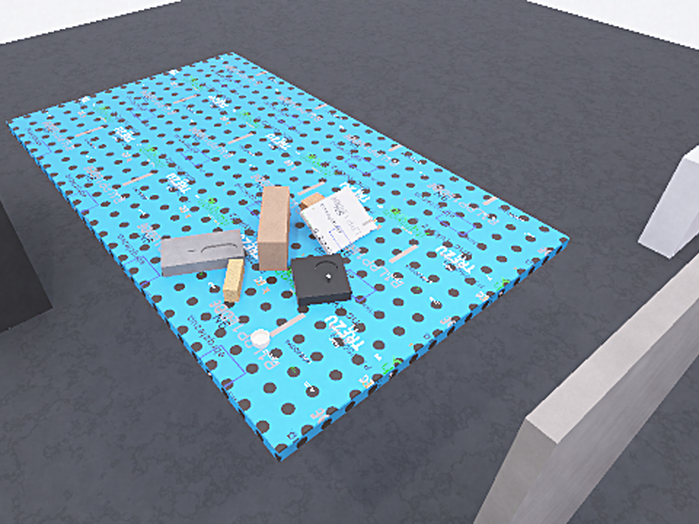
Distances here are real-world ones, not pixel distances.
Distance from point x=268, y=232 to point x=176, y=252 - 191 mm
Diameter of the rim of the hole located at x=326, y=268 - 44 mm
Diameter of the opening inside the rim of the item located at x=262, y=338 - 28 mm
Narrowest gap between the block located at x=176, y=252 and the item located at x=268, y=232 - 29 mm
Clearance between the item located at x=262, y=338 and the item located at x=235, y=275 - 88 mm
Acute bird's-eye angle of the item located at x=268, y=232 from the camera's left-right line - 87 deg
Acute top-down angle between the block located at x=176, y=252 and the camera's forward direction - 73 deg
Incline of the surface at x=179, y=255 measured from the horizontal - 0 deg
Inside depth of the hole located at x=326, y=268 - 5 mm
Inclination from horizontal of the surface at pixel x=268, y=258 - 90 deg
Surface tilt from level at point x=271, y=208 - 0 deg
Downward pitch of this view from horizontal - 43 deg
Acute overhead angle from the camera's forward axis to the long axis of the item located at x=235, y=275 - 3 deg
